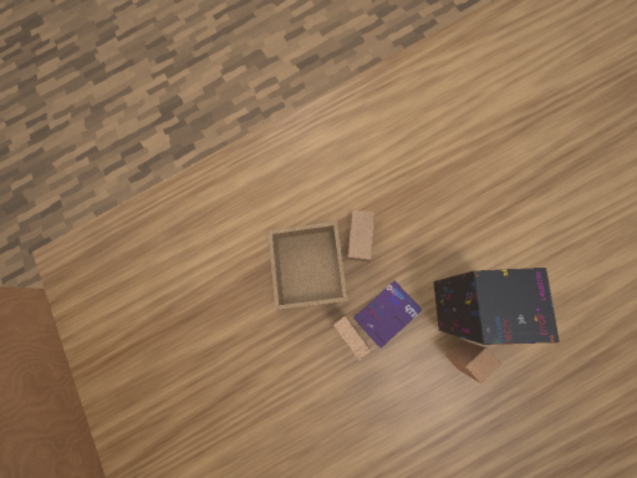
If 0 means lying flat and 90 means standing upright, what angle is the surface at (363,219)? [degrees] 0
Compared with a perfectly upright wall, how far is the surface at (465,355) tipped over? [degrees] 0
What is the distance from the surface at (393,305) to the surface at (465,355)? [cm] 10
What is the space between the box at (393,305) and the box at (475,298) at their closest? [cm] 2
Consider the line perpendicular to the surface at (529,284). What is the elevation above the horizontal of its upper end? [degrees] 90
